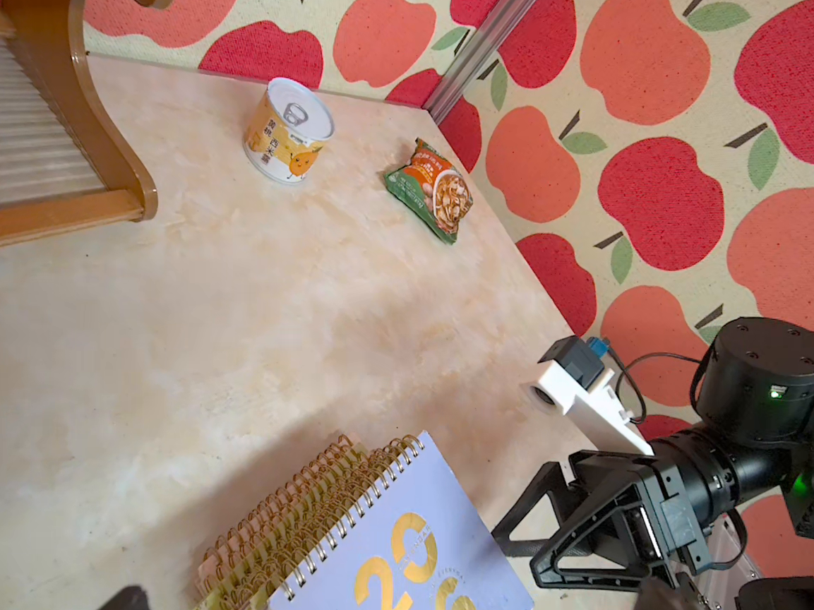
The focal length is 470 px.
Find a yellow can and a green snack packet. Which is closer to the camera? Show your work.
Yellow can: at (291, 128), depth ≈ 44.8 cm
Green snack packet: at (427, 184), depth ≈ 61.9 cm
Comparison: 44.8 < 61.9
Answer: yellow can
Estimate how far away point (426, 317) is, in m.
0.53
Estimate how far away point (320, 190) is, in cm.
52.5
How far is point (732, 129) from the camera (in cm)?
61.4
